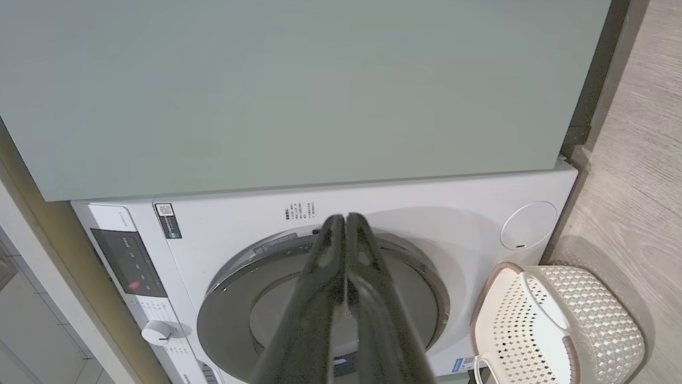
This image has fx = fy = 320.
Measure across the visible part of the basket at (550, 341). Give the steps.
Real size ~ 32.0 cm
Edges: (471, 341), (645, 341)
Apparent size = 645 - 471 = 174 px
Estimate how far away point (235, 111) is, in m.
0.410
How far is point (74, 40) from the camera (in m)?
0.345
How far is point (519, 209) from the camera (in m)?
0.567
